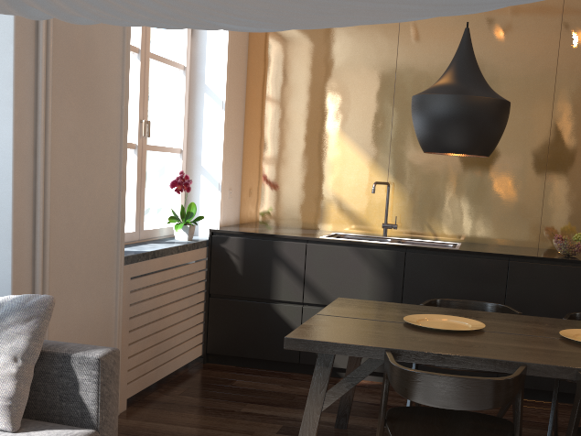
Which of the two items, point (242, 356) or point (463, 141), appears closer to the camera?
point (463, 141)

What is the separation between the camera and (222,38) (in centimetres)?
542

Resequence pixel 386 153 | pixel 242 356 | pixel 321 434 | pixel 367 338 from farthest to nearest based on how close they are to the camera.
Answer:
1. pixel 386 153
2. pixel 242 356
3. pixel 321 434
4. pixel 367 338

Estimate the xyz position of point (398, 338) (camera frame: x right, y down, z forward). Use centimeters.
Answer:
(42, 47, 312)

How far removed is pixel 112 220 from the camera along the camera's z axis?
3996mm

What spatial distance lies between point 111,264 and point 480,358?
195 centimetres

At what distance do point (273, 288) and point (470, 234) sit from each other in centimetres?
145

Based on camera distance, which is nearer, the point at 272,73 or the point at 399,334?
the point at 399,334

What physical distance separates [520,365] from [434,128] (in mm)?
1020

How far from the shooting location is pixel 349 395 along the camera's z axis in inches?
159

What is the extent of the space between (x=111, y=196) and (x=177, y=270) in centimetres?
96

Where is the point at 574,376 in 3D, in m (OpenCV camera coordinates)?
(1.01, 0.56, 2.77)

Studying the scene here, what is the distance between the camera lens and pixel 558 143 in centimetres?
538

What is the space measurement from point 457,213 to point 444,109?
2437 mm

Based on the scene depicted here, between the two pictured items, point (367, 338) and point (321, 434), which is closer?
point (367, 338)

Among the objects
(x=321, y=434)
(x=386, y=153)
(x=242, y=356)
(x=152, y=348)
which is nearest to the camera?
(x=321, y=434)

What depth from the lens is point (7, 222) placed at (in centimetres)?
319

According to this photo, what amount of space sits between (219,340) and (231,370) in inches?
8.9

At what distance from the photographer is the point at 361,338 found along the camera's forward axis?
308 cm

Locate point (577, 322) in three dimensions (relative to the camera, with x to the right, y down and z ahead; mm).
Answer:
(1360, 492, 3721)

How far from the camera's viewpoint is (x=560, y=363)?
2.83 m

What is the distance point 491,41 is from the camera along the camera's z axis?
5464 millimetres

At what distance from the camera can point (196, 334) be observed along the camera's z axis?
5.19m
